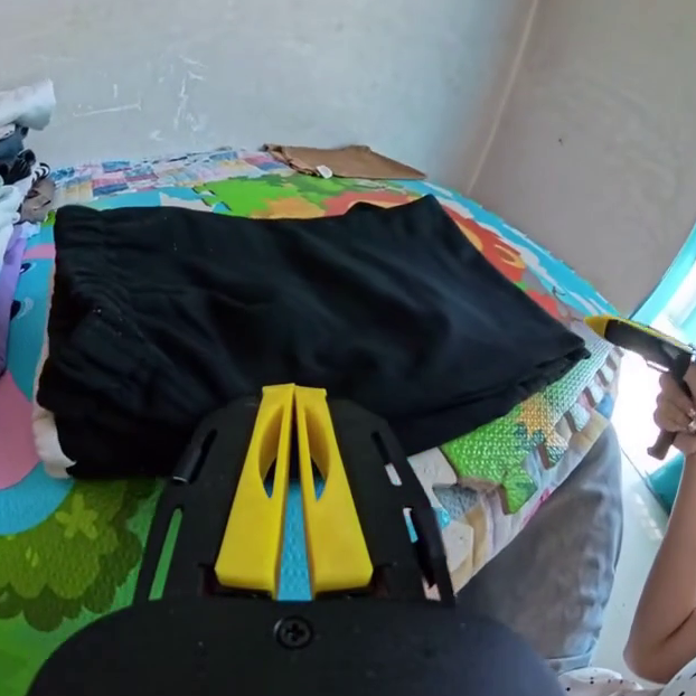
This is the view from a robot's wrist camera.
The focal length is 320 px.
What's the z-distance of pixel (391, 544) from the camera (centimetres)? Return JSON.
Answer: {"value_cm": 6.3}
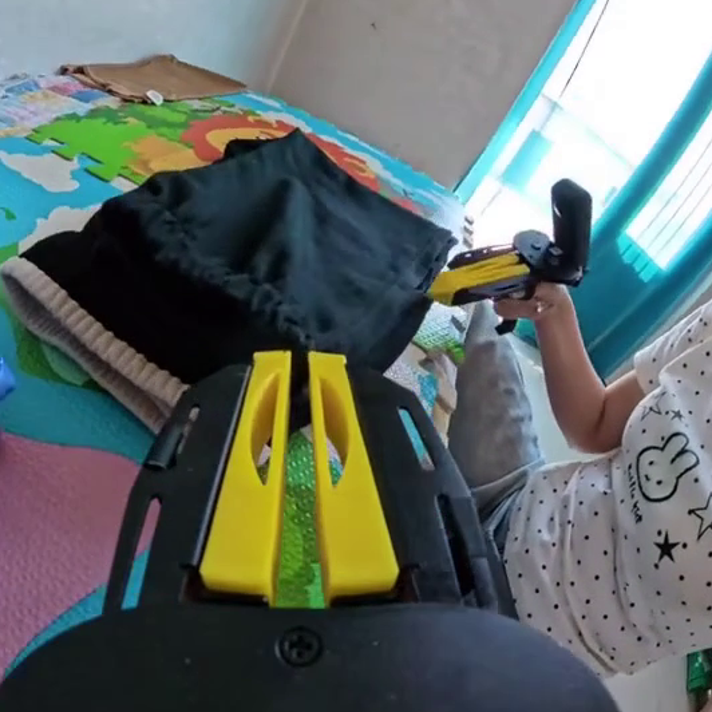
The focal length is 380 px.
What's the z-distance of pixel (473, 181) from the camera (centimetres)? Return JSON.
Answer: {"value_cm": 214.9}
